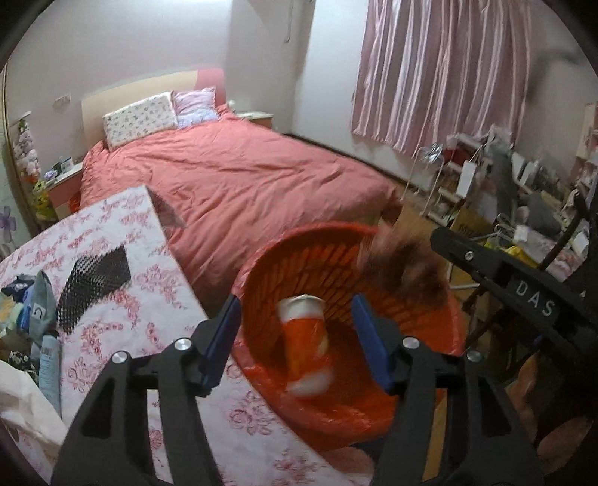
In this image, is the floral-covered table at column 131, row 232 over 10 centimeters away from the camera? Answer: yes
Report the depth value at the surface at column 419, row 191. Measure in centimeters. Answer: 198.7 centimeters or so.
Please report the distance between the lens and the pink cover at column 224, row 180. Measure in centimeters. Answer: Depth: 94.4 centimeters.
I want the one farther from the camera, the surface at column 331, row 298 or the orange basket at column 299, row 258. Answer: The surface at column 331, row 298 lies farther out.
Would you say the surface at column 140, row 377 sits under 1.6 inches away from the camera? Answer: no
